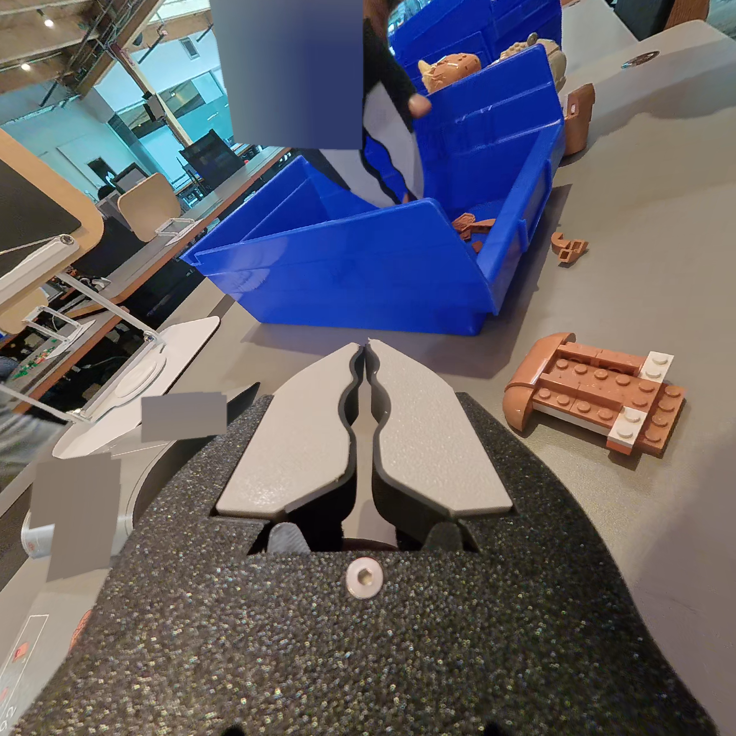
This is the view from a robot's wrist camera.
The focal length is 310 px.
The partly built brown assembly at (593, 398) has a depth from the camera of 0.135 meters.
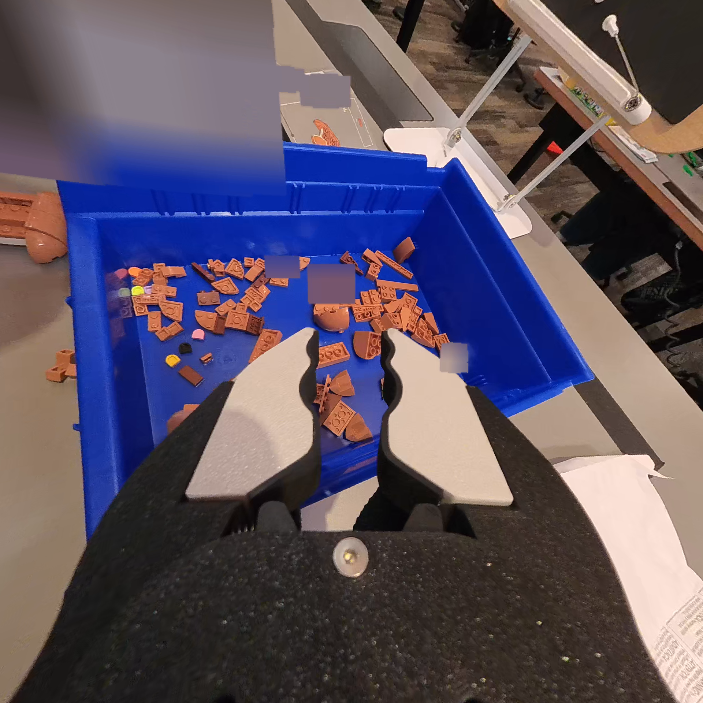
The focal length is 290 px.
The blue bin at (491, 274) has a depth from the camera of 0.247 meters.
